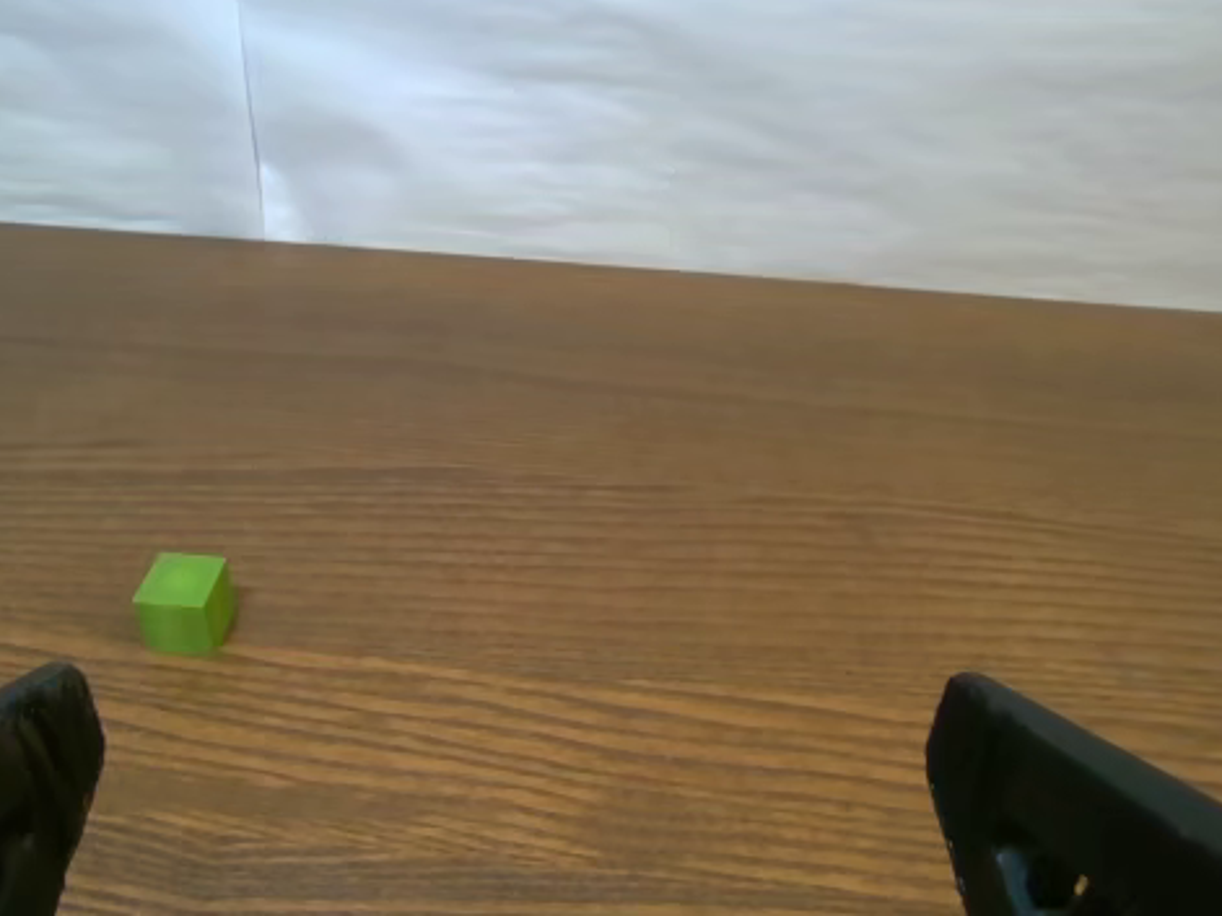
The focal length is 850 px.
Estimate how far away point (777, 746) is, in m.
0.30
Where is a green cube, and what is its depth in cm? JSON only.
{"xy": [188, 595], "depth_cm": 31.3}
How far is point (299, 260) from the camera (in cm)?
62.0
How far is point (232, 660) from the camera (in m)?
0.32
